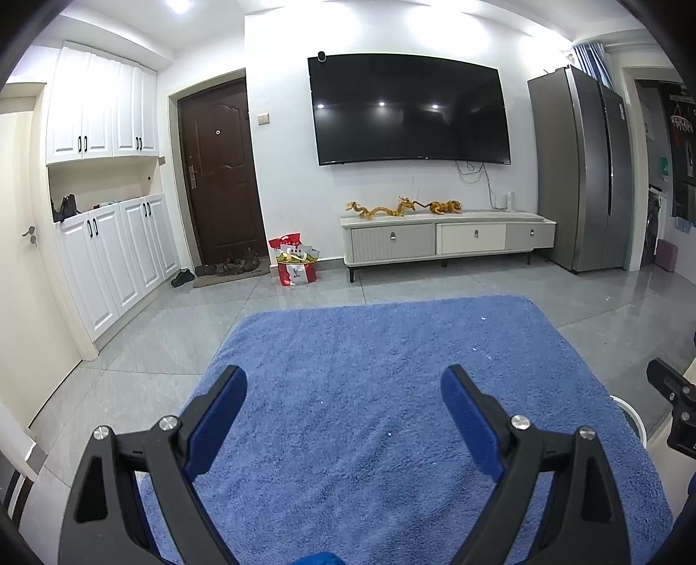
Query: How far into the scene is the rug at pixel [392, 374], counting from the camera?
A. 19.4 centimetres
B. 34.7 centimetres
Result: B
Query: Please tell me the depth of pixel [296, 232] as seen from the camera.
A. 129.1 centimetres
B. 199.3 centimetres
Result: B
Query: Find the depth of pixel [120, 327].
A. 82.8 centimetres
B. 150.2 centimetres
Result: B
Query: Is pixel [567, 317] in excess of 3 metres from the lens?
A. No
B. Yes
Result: A
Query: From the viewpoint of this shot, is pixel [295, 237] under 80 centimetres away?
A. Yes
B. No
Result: B
